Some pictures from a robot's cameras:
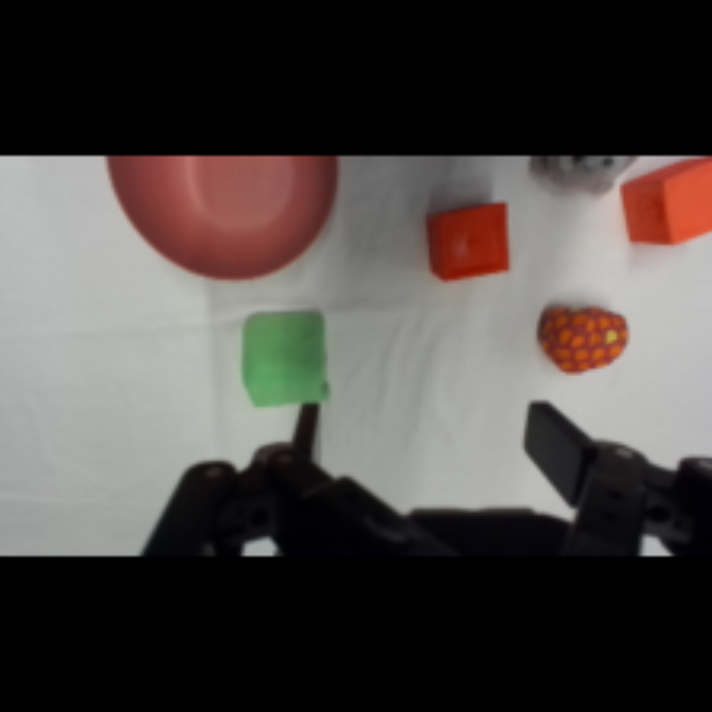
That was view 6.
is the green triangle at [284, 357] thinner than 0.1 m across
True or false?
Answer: True
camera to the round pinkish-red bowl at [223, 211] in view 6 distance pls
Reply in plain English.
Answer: 0.355 m or so.
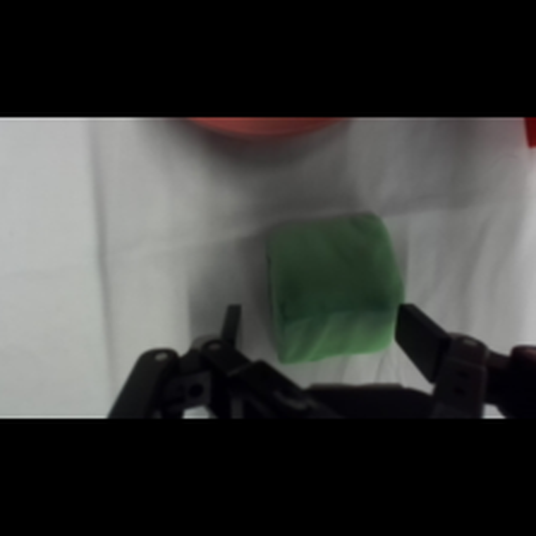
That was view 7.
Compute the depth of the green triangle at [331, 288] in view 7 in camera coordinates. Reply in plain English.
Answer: It's about 0.165 m away.
